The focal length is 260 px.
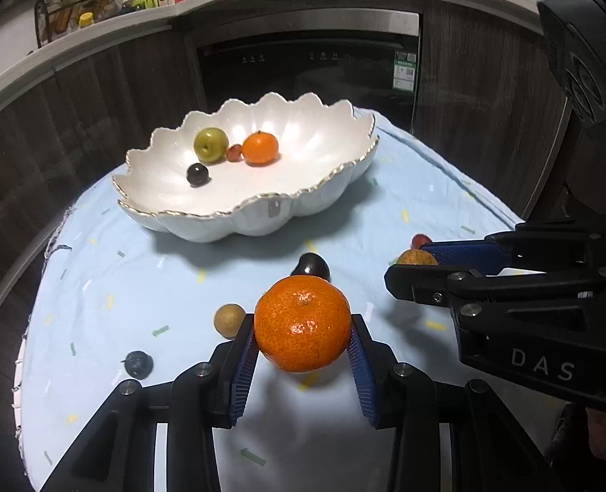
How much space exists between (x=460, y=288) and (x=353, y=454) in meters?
0.10

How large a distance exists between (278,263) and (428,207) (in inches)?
6.22

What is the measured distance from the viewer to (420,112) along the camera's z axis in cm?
44.3

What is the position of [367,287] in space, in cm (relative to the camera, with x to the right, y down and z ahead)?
(4.7, 3.0, 18.5)

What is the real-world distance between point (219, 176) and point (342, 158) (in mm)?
149

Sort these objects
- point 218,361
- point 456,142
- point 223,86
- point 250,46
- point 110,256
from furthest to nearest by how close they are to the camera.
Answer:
point 223,86, point 250,46, point 456,142, point 110,256, point 218,361

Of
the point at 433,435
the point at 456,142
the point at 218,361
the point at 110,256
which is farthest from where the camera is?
the point at 456,142

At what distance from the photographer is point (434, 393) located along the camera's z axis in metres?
0.06

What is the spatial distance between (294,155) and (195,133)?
5.92 inches

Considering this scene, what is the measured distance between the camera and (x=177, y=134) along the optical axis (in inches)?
12.24

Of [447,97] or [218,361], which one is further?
[447,97]

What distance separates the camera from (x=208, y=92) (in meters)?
0.64

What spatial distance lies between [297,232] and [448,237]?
0.450ft

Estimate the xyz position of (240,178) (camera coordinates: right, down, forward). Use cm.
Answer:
(-7.3, -8.0, 29.3)

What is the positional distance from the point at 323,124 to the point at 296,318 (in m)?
0.29

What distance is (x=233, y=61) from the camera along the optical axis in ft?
1.77

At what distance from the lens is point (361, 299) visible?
17.8 centimetres

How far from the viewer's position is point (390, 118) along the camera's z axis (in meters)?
0.49

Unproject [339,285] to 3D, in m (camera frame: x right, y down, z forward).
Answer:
(0.027, 0.029, 0.188)

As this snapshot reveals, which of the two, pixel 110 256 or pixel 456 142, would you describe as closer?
pixel 110 256

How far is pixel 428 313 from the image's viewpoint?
0.16 m

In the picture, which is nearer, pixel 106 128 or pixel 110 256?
pixel 110 256

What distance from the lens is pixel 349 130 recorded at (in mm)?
281
